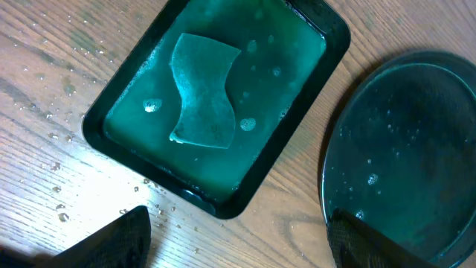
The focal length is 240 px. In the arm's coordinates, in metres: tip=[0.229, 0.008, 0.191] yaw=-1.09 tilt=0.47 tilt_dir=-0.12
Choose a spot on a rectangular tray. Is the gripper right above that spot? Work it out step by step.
Rectangular tray: pixel (314, 10)
Going straight down, the gripper lands at: (191, 150)
Gap right in the image ≈ 0.145 m
Gap up in the image ≈ 0.170 m
Image right, in the arm's axes = (cos(yaw), sin(yaw)) = (cos(-1.09), sin(-1.09)) = (0.462, -0.887)
Image up, in the arm's axes = (-sin(yaw), cos(yaw)) = (0.887, 0.462)
Move = gap right * image right + gap up * image up = 0.145 * (0.462, -0.887) + 0.170 * (0.887, 0.462) = (0.218, -0.050) m
Target = tip + move = (0.229, 0.008) + (0.218, -0.050) = (0.447, -0.042) m
Distance to move = sqrt(0.218^2 + (-0.050)^2) = 0.224 m
Lined up (within 0.02 m)? 0.224 >= 0.02, so no
